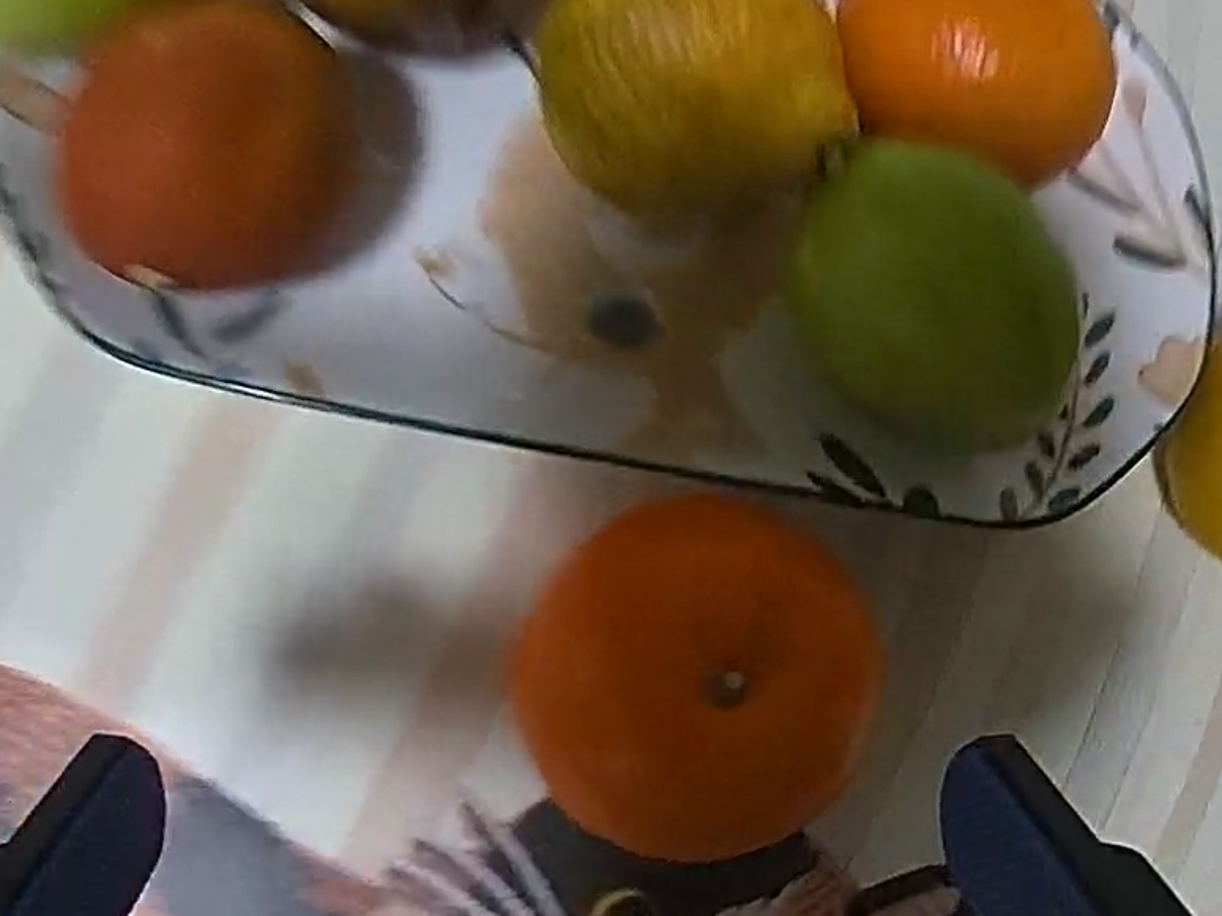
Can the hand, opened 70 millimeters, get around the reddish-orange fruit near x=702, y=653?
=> Yes.
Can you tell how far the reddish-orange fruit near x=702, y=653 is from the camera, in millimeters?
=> 144 millimeters.
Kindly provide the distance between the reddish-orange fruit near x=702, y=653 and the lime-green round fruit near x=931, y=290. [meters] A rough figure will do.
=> 0.07 meters.
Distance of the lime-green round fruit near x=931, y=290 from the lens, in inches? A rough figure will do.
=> 6 inches.
